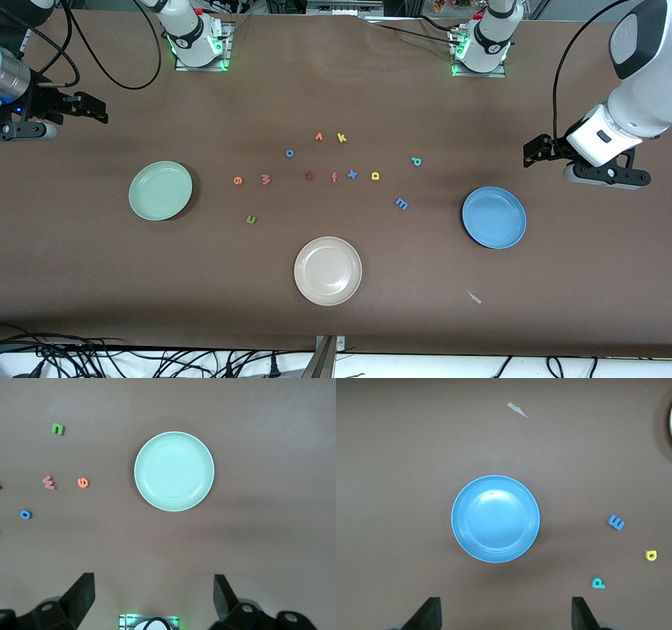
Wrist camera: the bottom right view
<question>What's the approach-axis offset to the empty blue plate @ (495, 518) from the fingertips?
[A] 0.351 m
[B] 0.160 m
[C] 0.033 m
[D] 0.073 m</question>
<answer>A</answer>
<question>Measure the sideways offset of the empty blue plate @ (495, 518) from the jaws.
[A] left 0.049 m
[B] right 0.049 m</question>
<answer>A</answer>
